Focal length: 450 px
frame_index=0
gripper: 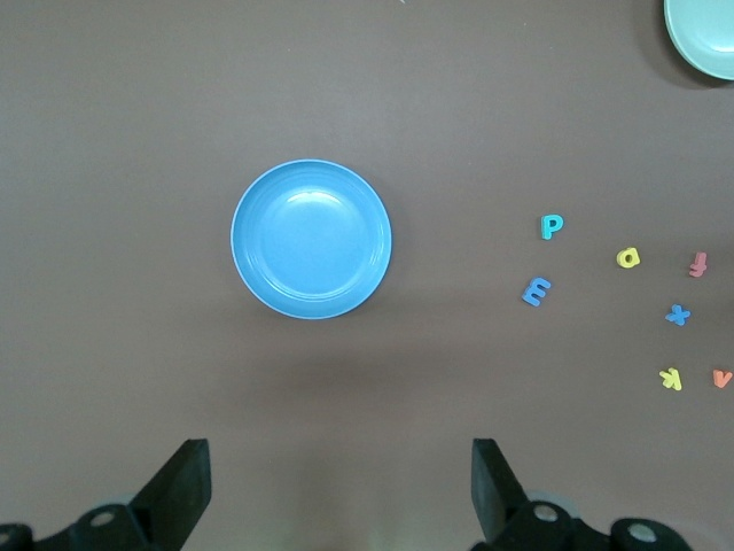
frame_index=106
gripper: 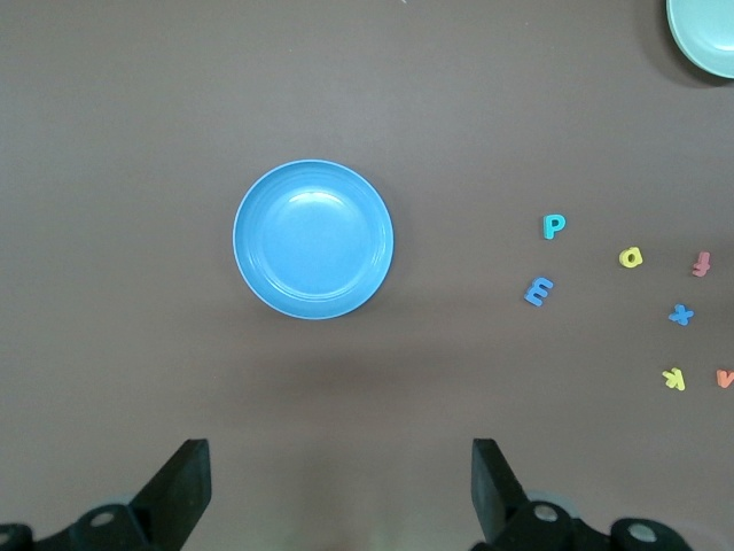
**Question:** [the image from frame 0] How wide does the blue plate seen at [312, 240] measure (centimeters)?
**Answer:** 19.7 cm

